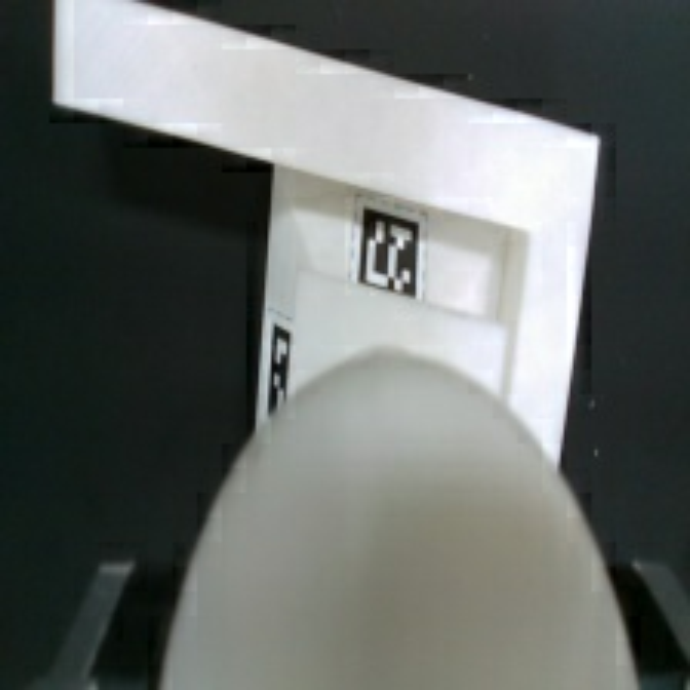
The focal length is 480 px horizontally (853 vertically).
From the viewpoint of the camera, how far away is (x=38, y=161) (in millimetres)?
181

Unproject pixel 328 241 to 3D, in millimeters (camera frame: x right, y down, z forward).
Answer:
(-8, -20, 174)

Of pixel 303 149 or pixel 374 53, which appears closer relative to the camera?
pixel 303 149

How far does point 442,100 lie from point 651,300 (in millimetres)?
108

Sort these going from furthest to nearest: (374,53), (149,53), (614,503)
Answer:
1. (614,503)
2. (374,53)
3. (149,53)

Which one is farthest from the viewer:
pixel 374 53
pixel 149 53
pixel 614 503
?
pixel 614 503

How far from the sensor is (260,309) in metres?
0.191

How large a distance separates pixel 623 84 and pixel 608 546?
108 mm

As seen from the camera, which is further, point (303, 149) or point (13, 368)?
point (13, 368)

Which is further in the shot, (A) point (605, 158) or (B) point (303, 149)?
(A) point (605, 158)

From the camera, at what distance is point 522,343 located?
6.58 inches

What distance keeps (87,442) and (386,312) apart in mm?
133

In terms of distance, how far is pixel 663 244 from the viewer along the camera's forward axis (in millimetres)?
197

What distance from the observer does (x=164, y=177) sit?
0.184 meters

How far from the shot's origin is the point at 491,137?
15.9cm

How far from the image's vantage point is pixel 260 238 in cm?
18.8

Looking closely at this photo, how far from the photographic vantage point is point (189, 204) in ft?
0.608

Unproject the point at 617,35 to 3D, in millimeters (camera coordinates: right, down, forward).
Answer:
(102, -65, 186)

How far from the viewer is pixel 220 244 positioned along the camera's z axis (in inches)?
7.39

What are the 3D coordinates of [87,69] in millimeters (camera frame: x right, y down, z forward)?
(-80, -47, 150)

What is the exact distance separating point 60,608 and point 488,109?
19.9cm

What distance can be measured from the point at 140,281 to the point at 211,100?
0.195ft

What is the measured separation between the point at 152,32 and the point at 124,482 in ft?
0.334
